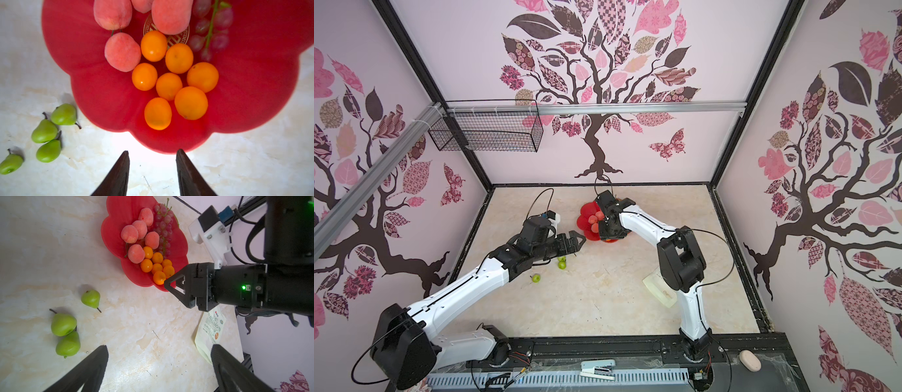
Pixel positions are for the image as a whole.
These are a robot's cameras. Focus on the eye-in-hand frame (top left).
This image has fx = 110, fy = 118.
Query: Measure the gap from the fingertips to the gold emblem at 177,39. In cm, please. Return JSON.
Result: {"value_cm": 13}
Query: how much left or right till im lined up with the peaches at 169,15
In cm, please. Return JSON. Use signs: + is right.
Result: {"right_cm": 2}
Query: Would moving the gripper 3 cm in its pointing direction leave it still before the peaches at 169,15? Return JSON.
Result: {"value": true}
